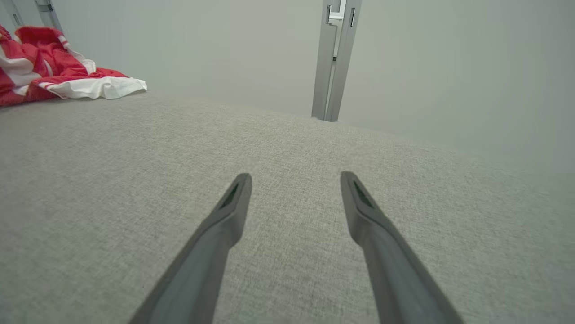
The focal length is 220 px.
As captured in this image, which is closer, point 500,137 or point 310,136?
point 310,136

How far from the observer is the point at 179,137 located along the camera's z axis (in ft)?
0.757

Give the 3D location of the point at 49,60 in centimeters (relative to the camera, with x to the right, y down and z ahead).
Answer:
(-38.0, -15.9, 33.2)

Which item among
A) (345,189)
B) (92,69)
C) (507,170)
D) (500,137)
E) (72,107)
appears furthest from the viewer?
(500,137)

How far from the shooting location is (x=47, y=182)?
0.550 feet

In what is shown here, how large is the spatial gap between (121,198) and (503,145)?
2.339 feet

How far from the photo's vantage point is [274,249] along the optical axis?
13.2 centimetres

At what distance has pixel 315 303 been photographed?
11.0cm

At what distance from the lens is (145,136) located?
231mm

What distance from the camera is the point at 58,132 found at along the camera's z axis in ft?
0.756

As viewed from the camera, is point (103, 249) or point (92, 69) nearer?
point (103, 249)

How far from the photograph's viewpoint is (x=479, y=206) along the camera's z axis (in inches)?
6.91

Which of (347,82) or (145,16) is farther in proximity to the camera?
(145,16)

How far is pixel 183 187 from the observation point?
0.554 ft

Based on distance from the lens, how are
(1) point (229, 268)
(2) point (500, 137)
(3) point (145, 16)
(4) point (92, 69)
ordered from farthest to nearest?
1. (3) point (145, 16)
2. (2) point (500, 137)
3. (4) point (92, 69)
4. (1) point (229, 268)

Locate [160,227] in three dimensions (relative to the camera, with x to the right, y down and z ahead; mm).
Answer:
(-81, 42, 139)

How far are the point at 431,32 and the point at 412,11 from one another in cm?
5.6

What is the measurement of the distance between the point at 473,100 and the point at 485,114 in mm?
45

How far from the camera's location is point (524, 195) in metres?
0.194

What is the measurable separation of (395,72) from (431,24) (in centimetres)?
10.7

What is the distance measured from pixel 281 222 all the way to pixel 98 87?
1.182 ft

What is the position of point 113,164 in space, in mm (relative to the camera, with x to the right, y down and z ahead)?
(-150, 4, 188)

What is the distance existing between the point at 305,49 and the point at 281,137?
0.388 metres
